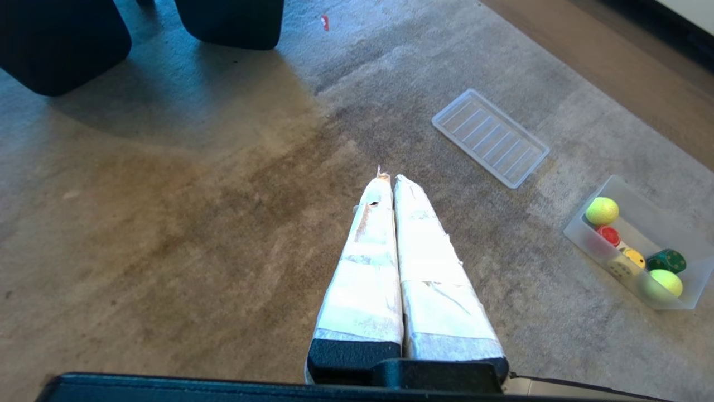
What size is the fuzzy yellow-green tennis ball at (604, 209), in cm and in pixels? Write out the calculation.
Physical span ≈ 6.6 cm
Edge pixels: (593, 224), (612, 200)
Apparent span = √((612 − 593)² + (224 − 200)²) = 31 px
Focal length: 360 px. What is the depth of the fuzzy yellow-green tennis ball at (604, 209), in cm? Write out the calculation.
Distance = focal length × physical span ÷ apparent span = 360 × 6.6 ÷ 31 = 76.6 cm
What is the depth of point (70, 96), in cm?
84.3
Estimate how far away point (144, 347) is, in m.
0.632
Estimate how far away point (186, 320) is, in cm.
66.0
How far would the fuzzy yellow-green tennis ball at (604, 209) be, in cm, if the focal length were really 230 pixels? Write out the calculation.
Distance = focal length × physical span ÷ apparent span = 230 × 6.6 ÷ 31 = 49.0 cm
